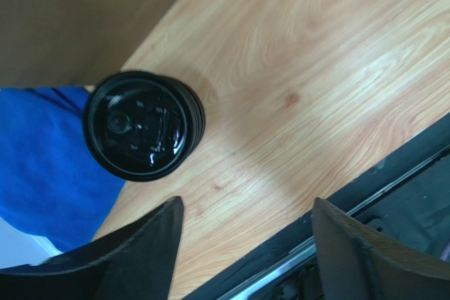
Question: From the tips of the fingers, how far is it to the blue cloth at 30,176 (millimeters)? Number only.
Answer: 293

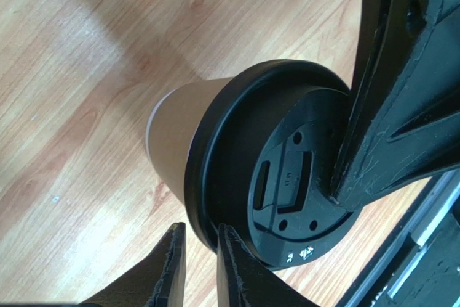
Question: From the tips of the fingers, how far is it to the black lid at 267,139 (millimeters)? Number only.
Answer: 43

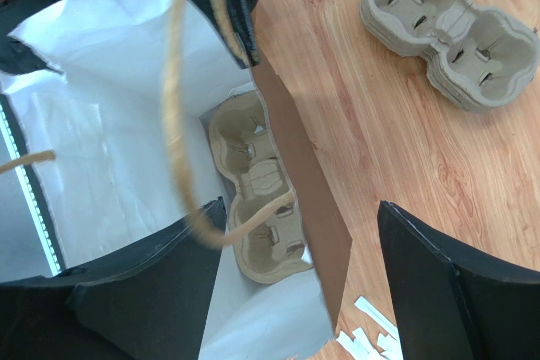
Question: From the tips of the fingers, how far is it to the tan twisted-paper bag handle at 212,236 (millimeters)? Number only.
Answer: 40

